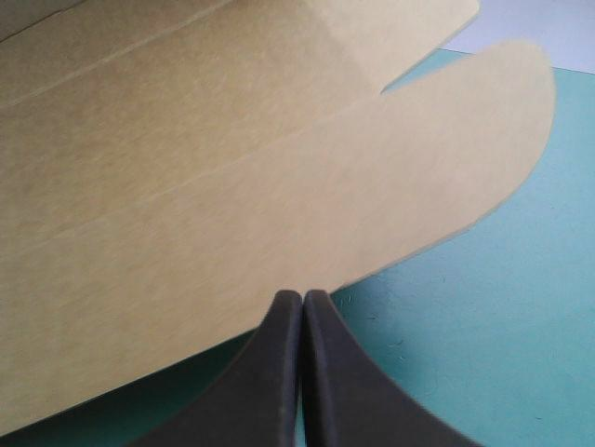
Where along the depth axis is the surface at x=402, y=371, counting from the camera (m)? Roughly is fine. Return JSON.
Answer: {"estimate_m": 0.29}
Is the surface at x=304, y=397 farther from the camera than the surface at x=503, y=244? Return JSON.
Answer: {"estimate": false}
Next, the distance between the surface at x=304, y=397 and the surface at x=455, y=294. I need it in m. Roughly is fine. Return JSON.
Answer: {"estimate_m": 0.26}
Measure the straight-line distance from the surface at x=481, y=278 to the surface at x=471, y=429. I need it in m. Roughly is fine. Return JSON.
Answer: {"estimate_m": 0.12}
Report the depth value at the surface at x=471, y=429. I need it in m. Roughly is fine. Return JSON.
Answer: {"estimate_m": 0.27}
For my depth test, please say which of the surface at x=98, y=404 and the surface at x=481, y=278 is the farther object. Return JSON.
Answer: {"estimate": "surface at x=481, y=278"}
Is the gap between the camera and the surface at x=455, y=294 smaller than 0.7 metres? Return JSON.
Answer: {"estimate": true}
